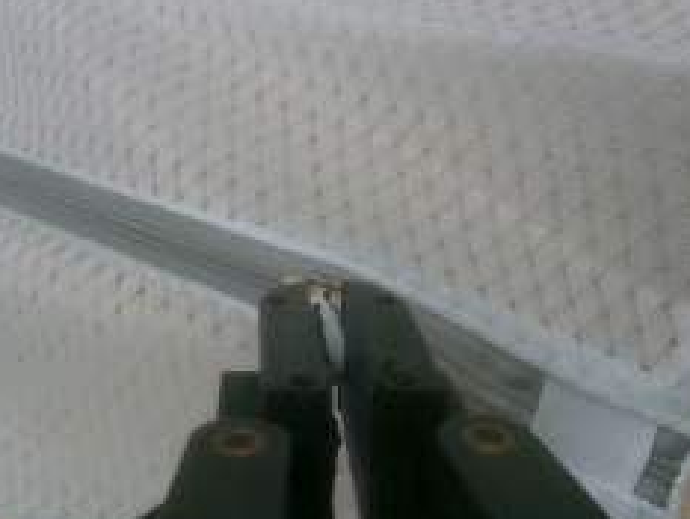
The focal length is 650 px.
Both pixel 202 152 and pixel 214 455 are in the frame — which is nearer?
pixel 214 455

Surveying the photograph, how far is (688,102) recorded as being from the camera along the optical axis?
153 millimetres

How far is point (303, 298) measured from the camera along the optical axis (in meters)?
0.11

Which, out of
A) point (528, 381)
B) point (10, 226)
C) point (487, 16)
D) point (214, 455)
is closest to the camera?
point (214, 455)

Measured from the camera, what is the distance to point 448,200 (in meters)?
0.16

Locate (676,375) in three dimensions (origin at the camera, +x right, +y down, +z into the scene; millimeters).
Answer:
(69, 24, 143)

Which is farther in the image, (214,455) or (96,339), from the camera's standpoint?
(96,339)

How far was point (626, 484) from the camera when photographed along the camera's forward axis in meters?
0.14

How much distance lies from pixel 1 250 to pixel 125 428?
74mm

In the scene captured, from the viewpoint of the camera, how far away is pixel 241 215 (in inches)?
7.05

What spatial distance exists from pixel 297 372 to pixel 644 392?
94 mm

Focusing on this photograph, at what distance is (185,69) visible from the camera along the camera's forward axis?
192 millimetres

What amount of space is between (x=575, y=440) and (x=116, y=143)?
150mm

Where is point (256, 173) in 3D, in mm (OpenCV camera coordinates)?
(-25, -24, 180)

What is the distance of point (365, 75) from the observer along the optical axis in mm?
177

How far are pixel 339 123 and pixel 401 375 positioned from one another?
109 mm

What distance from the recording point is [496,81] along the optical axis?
0.17 m

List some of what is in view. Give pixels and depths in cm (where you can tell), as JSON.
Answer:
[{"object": "grey zipper", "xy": [10, 191], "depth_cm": 20.3}, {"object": "white mesh bag", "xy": [350, 114]}]
